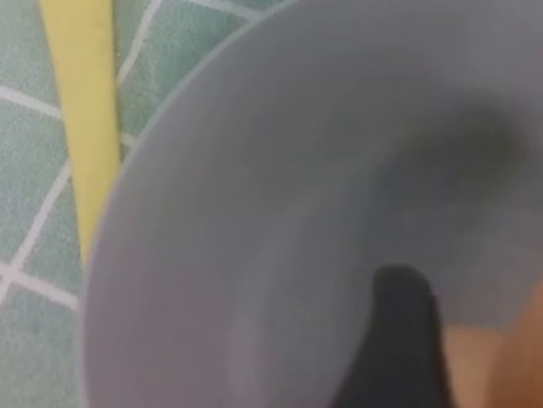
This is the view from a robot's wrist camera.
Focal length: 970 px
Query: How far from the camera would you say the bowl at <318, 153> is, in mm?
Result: Approx. 193 millimeters
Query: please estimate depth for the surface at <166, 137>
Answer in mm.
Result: Approx. 170 millimeters
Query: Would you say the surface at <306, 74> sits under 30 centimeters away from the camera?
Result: Yes
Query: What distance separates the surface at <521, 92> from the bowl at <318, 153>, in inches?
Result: Approx. 1.6 inches
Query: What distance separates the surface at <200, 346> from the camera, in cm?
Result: Approx. 18.8 centimeters
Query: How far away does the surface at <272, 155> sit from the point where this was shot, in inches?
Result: Approx. 7.4 inches
